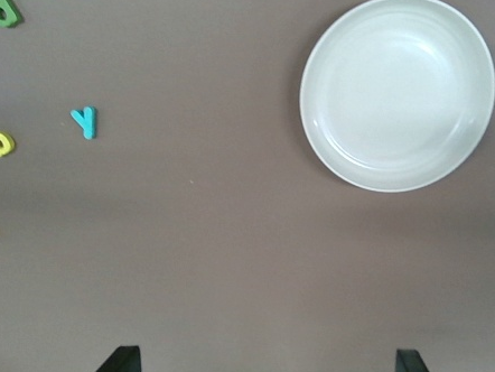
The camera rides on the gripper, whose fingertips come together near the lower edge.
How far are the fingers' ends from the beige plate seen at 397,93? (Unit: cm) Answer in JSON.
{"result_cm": 35.8}
